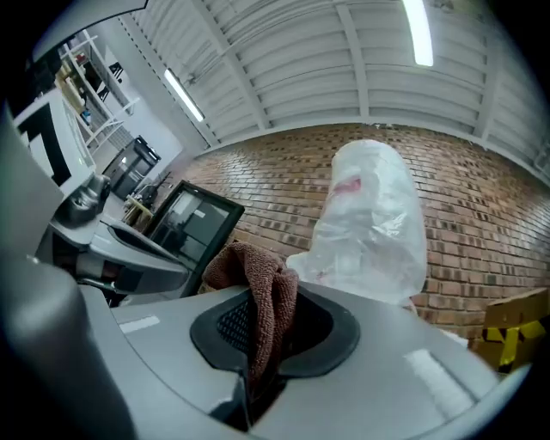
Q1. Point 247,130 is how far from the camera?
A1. ~2.222 m

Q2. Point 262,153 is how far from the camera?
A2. ~1.347 m

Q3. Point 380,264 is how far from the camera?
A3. ~0.155 m

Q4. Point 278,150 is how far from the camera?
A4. ~1.236 m

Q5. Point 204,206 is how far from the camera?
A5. ~0.526 m

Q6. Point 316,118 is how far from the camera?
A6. ~1.592 m

